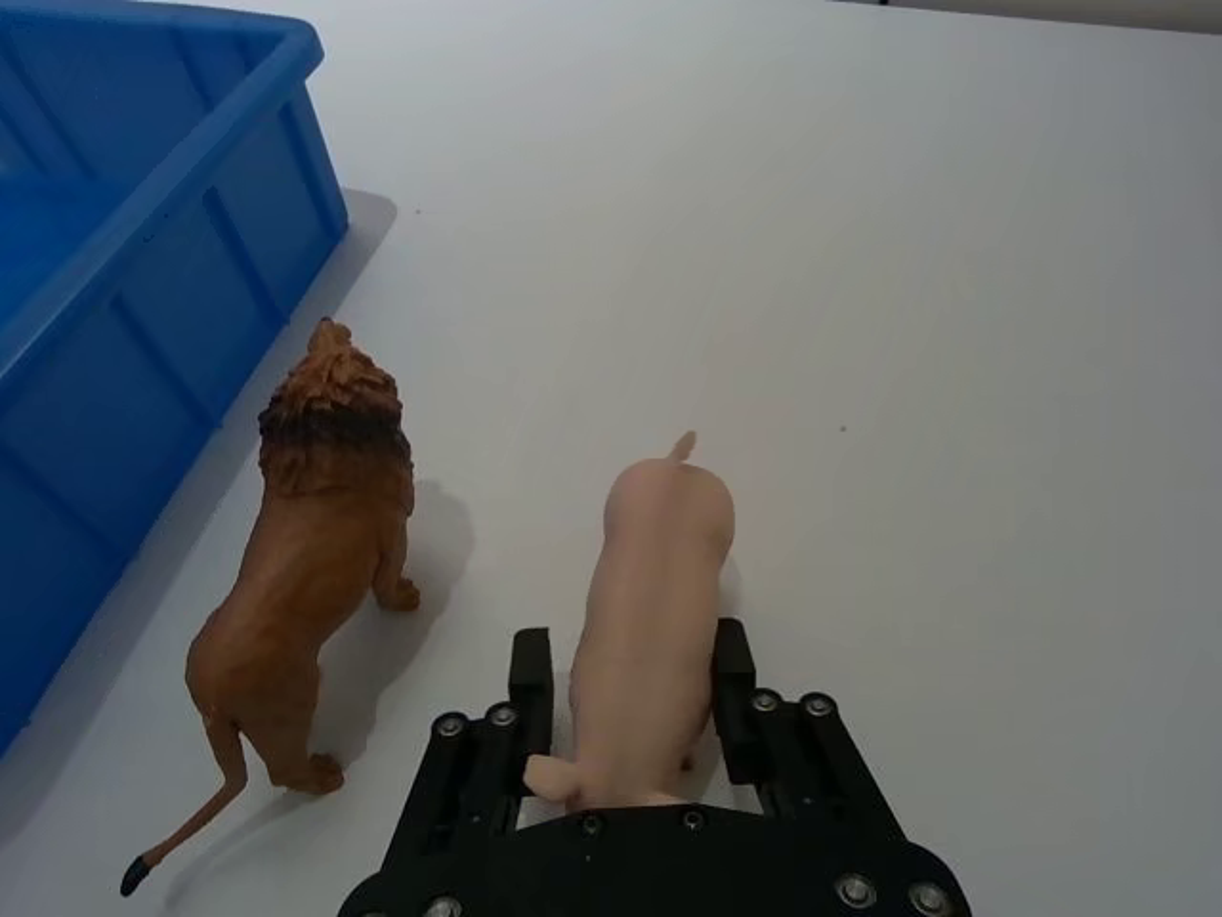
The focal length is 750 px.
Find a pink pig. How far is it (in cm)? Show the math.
Position in the image: (657, 556)
Edge pixels: (586, 607), (713, 645)
Size in the image = √((713 - 586)² + (645 - 607)²) = 133 px
Actual size ≈ 2.8 cm
Depth = focal length × actual size / size in the image = 750 × 2.8 / 133 = 15.8 cm
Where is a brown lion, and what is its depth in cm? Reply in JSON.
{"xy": [314, 575], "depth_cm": 15.4}
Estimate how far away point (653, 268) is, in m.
0.273
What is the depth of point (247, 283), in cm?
23.3
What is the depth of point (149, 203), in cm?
18.8
